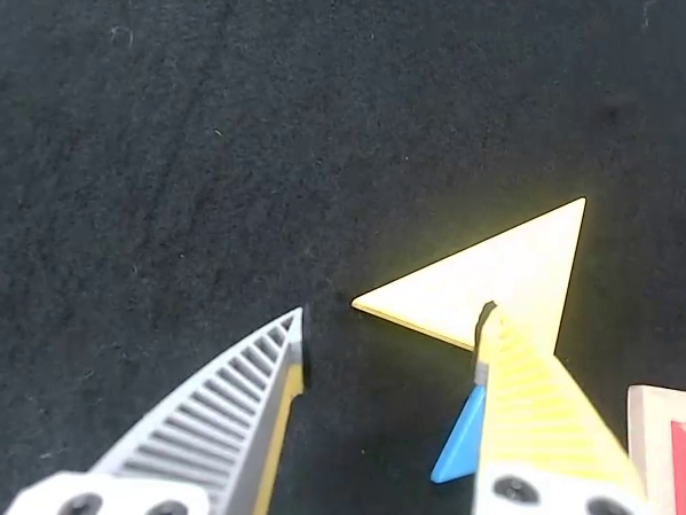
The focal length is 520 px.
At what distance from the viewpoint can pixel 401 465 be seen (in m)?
0.161

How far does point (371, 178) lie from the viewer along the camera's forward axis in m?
0.182

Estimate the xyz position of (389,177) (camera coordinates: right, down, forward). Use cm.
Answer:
(1.7, -2.8, 18.3)

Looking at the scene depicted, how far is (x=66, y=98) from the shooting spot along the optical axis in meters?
0.175

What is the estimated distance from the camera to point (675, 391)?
17.2cm

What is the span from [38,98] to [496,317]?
0.535 ft

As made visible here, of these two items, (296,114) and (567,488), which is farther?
(296,114)

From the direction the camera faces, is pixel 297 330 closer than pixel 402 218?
Yes

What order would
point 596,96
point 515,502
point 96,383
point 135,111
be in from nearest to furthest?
point 515,502 < point 96,383 < point 135,111 < point 596,96

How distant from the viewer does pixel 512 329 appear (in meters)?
0.126

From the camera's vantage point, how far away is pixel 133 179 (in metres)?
0.172

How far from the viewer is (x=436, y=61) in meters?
0.197

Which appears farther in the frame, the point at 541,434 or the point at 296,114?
the point at 296,114

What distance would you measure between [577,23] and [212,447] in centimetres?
21.0

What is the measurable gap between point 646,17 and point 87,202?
229mm

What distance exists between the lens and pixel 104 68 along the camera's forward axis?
180 mm

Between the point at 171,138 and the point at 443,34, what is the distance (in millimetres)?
110

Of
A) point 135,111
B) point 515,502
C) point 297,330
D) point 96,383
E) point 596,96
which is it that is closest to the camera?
point 515,502

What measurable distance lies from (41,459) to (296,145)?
0.123 m

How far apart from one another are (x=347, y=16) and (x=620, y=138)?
113 mm

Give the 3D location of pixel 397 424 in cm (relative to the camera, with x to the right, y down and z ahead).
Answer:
(1.7, 5.2, 16.3)

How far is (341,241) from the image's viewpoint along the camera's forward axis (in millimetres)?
175

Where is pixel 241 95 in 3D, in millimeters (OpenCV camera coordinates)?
(-36, -58, 184)
